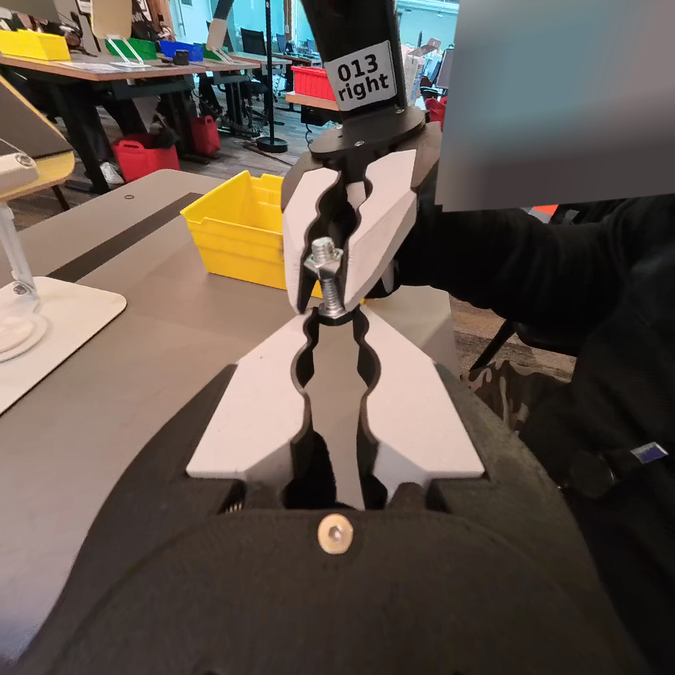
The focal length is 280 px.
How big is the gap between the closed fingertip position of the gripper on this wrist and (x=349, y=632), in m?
0.126

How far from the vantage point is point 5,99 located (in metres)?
0.289

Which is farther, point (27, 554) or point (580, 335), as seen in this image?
point (580, 335)

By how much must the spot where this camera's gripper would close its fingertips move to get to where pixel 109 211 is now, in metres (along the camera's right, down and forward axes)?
(-0.465, -0.241, 0.426)

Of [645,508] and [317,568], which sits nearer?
[317,568]

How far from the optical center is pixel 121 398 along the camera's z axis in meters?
0.304

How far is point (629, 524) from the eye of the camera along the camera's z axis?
0.589ft

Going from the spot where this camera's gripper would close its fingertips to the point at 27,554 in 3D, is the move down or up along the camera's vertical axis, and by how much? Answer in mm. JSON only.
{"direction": "down", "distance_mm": 177}

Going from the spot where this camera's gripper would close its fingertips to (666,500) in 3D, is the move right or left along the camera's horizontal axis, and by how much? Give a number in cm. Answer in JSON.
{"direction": "right", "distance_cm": 19.4}

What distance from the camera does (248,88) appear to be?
368.0 cm

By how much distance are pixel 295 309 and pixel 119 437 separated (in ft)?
0.896

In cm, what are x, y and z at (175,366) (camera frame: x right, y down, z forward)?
(-19.5, 3.4, 34.0)

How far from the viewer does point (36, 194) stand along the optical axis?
2.011m

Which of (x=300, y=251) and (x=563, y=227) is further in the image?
(x=563, y=227)

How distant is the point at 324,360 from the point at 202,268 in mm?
281

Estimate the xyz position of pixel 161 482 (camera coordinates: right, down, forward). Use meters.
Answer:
(-0.038, 0.031, 0.061)

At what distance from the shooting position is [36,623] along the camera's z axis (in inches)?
7.43

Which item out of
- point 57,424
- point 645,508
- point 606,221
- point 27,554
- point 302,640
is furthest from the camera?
point 606,221

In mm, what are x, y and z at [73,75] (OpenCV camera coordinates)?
(-1455, -1447, 1561)

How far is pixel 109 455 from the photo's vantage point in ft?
0.868

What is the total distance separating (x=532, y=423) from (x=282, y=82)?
6.550 meters

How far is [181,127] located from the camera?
278.1 centimetres

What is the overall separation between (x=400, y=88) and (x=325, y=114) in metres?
1.750

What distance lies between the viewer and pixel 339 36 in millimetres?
155

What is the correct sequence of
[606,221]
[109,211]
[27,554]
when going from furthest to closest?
[109,211], [606,221], [27,554]

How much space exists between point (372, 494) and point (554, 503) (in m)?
0.239
